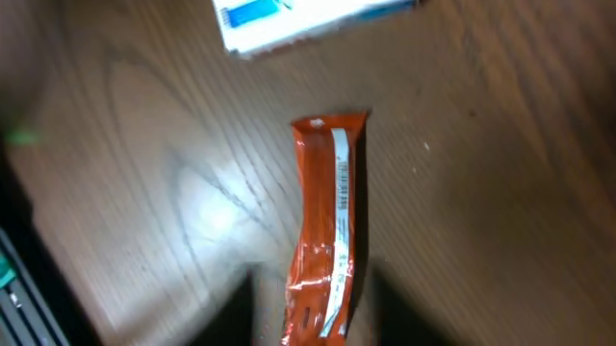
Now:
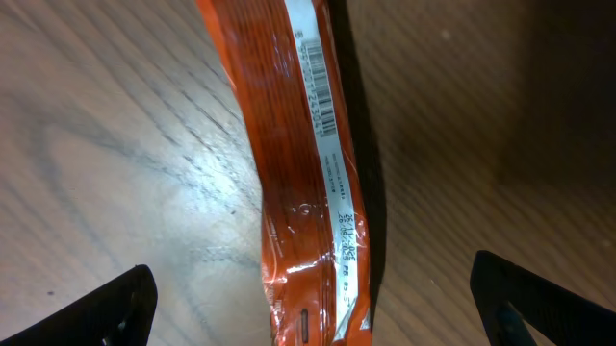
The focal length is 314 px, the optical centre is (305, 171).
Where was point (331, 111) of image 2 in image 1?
[346, 197]
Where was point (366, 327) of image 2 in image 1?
[342, 332]
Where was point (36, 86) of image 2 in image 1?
[186, 145]
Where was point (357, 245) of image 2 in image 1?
[346, 274]
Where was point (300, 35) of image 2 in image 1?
[339, 158]
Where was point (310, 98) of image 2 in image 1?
[337, 189]
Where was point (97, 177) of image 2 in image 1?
[202, 202]
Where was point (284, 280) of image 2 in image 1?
[299, 287]
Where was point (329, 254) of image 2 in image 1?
[329, 277]
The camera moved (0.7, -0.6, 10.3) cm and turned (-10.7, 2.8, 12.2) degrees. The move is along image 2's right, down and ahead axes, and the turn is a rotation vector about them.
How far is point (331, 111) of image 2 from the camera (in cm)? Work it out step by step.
Same point in image 1: (346, 197)
Lens distortion: small
Corrected for the turn = (346, 197) rotated by (10.7, -2.8, -12.2) degrees = (329, 131)
Disparity in y = 131 - 111 = 20 px
Pixels from centre = 131 - 171 = -40 px
Depth = (focal length * move down - pixels from centre * move ahead) / disparity = (314 * (-0.6) - (-40) * 10.3) / 20 = (-188.4 - (-412)) / 20 = 223.6 / 20 = 11.2 cm
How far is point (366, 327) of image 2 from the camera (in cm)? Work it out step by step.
Same point in image 1: (342, 332)
Lens distortion: small
Corrected for the turn = (342, 332) rotated by (10.7, -2.8, -12.2) degrees = (349, 255)
Disparity in y = 255 - 327 = -72 px
Pixels from centre = 255 - 171 = 84 px
Depth = (focal length * move down - pixels from centre * move ahead) / disparity = (314 * (-0.6) - 84 * 10.3) / (-72) = (-188.4 - 865.2) / (-72) = -1053.6 / (-72) = 14.6 cm
